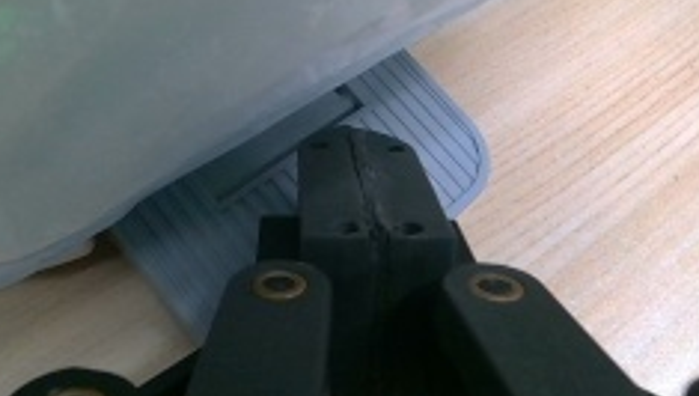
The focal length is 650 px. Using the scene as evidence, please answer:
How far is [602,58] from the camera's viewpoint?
0.536ft

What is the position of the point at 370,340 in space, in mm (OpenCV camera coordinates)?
(2, 18, 82)

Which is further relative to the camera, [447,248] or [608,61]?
[608,61]

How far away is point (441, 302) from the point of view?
0.075 metres

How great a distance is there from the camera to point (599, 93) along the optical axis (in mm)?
157

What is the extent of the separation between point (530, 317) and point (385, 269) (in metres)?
0.018

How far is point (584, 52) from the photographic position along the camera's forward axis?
16.3 cm

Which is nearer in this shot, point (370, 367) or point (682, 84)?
point (370, 367)

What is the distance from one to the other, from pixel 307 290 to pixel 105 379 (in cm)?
2.3

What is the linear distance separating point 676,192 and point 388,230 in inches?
3.60

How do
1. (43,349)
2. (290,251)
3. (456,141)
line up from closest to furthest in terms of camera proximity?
1. (290,251)
2. (43,349)
3. (456,141)

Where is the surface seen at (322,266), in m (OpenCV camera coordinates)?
(-0.004, 0.008, 0.080)

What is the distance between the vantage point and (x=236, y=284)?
74 mm

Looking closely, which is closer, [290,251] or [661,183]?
[290,251]

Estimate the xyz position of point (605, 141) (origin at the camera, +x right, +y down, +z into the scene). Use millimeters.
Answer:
(57, -13, 150)

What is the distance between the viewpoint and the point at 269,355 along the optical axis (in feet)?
0.203

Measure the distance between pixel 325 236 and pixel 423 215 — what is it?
1.4 centimetres

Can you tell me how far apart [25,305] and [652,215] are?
12.7 centimetres

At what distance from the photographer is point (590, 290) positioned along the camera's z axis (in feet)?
0.427

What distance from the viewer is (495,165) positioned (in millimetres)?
143

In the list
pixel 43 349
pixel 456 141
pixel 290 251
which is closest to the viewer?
pixel 290 251

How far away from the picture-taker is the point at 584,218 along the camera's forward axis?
138 millimetres

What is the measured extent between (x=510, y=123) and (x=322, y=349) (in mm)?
100
